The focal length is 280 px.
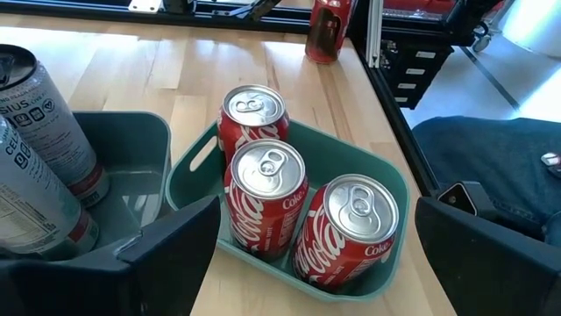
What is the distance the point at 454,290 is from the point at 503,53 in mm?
3369

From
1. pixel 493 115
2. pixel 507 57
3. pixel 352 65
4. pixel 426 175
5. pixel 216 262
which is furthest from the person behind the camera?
pixel 507 57

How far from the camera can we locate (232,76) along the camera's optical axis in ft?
1.532

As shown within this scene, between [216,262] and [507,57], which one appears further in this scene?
[507,57]

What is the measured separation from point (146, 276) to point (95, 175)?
0.265 meters

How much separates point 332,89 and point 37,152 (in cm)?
39.6

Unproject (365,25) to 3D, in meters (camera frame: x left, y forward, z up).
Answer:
(-0.166, 0.563, 0.271)

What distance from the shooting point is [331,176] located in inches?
13.23

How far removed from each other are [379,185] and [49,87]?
251 millimetres

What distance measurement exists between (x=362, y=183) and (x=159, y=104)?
0.325m

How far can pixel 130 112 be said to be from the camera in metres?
0.279

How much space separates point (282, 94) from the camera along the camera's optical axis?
45.6 cm

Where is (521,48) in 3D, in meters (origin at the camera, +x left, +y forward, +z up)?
(-2.281, 2.680, 1.071)

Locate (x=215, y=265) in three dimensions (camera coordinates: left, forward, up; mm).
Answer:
(67, 282, -104)

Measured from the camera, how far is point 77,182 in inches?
10.13

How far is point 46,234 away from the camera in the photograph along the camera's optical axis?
0.694 feet

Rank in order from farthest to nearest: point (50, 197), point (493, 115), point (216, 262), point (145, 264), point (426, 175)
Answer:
point (493, 115) > point (426, 175) > point (216, 262) > point (50, 197) > point (145, 264)

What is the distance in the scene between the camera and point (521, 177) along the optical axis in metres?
0.548

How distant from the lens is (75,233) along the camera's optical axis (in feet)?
0.777

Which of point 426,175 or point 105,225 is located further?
point 426,175

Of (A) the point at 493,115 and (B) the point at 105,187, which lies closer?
(B) the point at 105,187

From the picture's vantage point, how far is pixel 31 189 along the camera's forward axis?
185 mm

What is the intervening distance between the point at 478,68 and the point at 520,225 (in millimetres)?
2369
